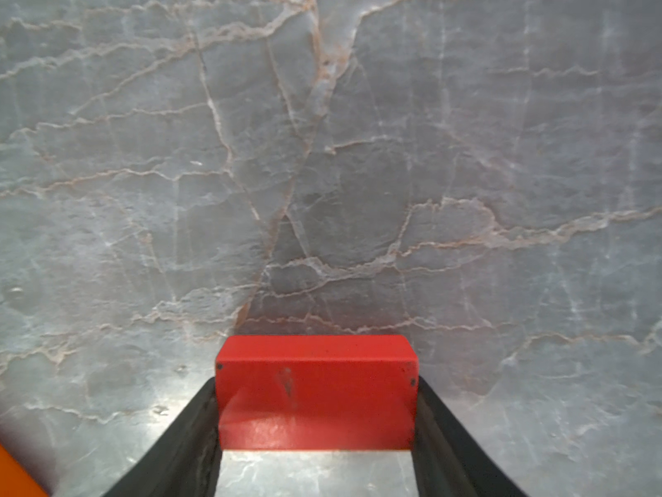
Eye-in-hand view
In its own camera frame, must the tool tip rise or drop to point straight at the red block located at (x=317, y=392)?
I'd say up.

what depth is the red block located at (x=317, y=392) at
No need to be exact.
Approximately 8 cm.

